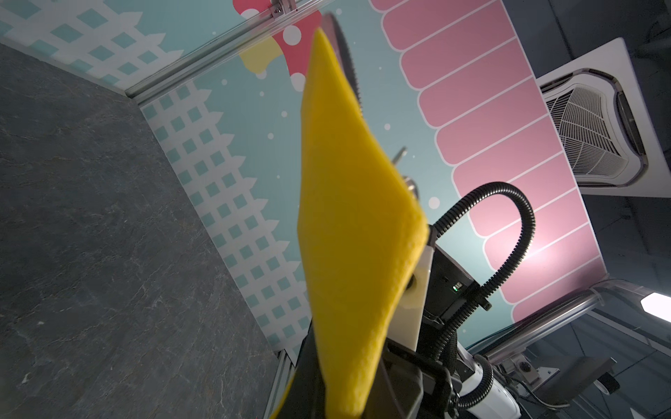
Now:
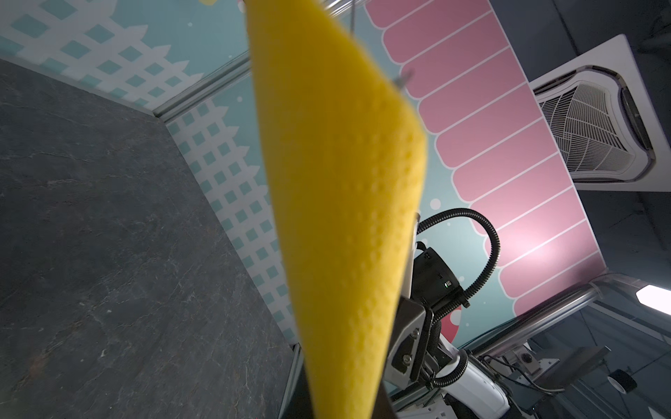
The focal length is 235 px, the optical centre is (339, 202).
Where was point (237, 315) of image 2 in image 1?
[214, 321]
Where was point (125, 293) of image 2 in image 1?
[67, 299]
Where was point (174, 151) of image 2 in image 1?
[148, 136]
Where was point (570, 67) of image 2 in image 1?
[567, 70]
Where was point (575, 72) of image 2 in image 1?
[571, 75]
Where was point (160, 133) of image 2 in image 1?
[131, 115]
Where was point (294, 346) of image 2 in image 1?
[279, 352]
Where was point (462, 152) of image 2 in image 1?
[464, 148]
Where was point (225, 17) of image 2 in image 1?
out of view
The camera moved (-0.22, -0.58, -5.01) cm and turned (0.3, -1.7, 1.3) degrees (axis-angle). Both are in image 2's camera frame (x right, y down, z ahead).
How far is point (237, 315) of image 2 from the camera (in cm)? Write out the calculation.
In image 1: (214, 321)
Lens distortion: small, but non-square pixels can throw off triangulation
Depth by eye ≈ 52.1 cm
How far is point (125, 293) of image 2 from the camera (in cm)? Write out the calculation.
In image 1: (67, 299)
Lens distortion: small
Without the rotation = (67, 299) rotated by (-0.3, 1.7, -1.3) degrees = (84, 303)
Disparity in x = 84 - 125 = -41 px
Pixels from centre = 84 - 339 = -255 px
Depth = (focal length · move right - pixels from centre · move ahead) / disparity = (235 · (-0.22) - (-255) · (-5.01)) / (-41) = (-51.7 - 1277.55) / (-41) = -1329.25 / (-41) = 32.4 cm
